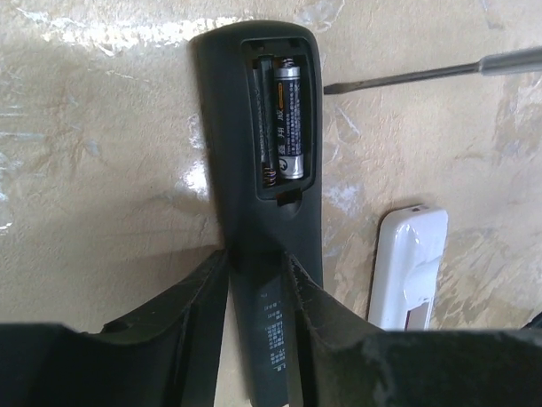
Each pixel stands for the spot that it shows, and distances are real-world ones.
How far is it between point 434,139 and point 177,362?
7.62 inches

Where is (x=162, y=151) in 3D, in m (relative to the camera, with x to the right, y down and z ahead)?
(-0.040, -0.019, 0.128)

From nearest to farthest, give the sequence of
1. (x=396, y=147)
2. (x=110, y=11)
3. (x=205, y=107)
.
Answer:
(x=110, y=11), (x=205, y=107), (x=396, y=147)

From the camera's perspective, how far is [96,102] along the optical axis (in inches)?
4.44

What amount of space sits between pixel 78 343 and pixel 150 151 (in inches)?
3.79

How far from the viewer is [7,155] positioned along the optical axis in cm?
10.5

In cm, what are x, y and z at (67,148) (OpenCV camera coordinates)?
(-6.6, -1.8, 11.2)

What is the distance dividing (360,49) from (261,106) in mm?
69

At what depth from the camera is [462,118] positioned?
0.705 ft

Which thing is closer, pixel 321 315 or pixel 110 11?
pixel 321 315

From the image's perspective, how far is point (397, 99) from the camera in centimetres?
18.2

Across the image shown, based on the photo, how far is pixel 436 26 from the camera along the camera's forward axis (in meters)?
0.181

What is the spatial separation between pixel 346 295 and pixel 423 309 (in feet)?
0.172

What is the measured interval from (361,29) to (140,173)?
0.117m

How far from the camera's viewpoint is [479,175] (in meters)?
0.244

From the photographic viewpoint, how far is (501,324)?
0.347 meters

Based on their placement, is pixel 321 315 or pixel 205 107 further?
pixel 205 107

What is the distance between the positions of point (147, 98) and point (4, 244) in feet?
0.219

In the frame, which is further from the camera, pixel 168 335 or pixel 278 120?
pixel 278 120

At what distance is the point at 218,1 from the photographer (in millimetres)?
123

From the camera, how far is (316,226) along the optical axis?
15.5 centimetres

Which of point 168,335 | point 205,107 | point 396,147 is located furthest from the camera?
point 396,147

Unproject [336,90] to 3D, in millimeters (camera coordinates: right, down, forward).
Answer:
(30, -52, 159)
